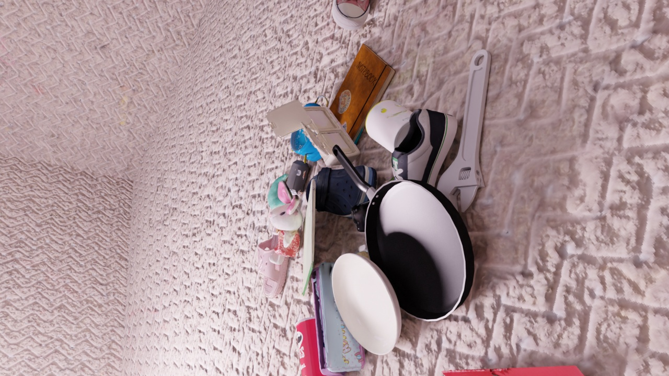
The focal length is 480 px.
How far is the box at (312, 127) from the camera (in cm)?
98.1
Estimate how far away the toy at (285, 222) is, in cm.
114.7
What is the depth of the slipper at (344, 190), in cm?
102.3
